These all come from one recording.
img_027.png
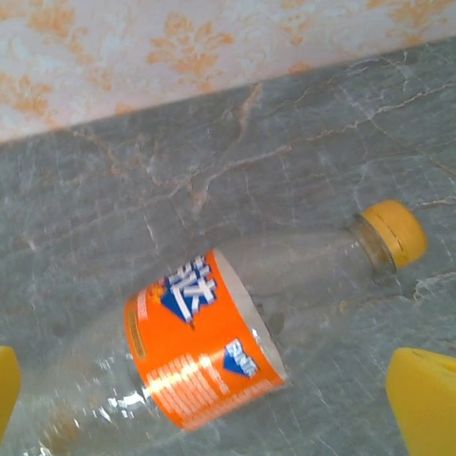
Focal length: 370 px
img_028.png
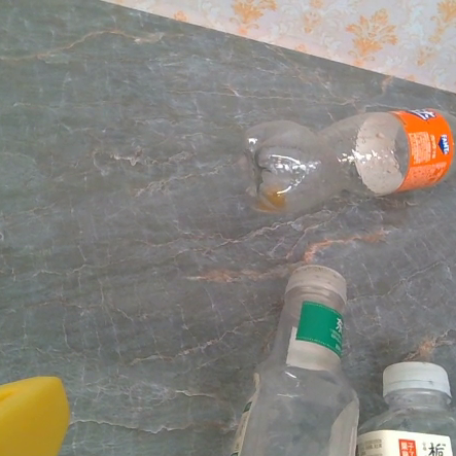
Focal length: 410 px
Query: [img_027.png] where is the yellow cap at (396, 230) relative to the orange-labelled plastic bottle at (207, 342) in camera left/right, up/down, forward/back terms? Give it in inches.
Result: right 3.2 inches, up 1.7 inches and forward 0.4 inches
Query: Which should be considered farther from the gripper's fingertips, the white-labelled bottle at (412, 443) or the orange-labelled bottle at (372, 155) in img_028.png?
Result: the orange-labelled bottle
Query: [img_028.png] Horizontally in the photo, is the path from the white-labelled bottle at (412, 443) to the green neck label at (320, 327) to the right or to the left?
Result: left
